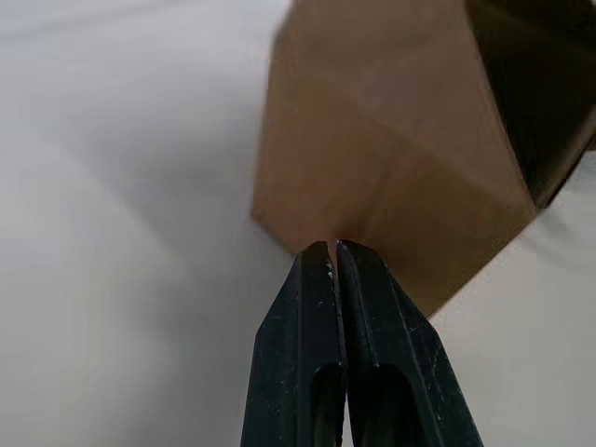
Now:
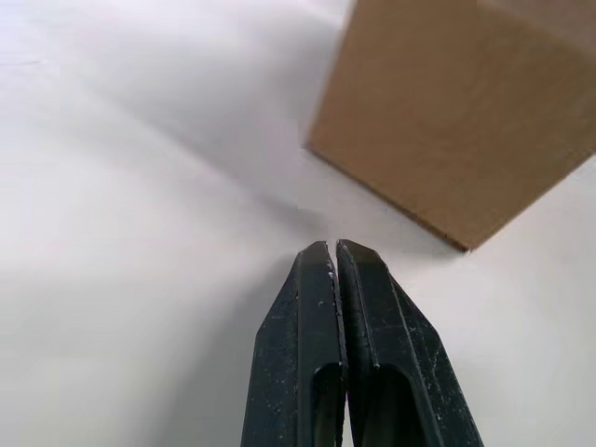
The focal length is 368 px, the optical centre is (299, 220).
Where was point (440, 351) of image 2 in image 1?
on the gripper
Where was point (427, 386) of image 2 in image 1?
on the gripper
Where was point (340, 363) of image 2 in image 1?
on the gripper
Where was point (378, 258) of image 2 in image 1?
on the gripper
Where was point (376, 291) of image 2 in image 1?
on the gripper
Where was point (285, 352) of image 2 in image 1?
on the gripper
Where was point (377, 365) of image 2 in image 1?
on the gripper
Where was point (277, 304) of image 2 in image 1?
on the gripper
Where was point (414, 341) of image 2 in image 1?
on the gripper
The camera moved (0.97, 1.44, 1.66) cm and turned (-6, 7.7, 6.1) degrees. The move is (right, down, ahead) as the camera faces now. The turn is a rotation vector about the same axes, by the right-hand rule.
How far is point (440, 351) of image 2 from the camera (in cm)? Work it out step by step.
In image 1: it moves with the camera, so can't triangulate
Depth by eye ≈ 6.2 cm
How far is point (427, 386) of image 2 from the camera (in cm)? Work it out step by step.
In image 1: it moves with the camera, so can't triangulate
Depth by eye ≈ 5.5 cm
